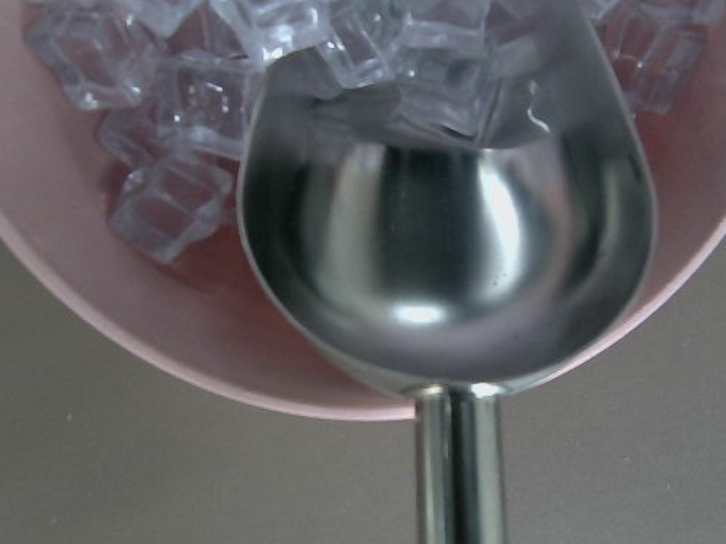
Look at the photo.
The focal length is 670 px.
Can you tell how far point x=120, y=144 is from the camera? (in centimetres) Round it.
approximately 19 cm
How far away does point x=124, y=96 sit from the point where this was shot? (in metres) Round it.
approximately 0.19 m
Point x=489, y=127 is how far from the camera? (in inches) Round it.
approximately 6 in
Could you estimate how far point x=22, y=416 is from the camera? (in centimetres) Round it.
approximately 25 cm
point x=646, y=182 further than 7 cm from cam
yes
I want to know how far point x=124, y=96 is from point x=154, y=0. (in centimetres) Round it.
approximately 3 cm
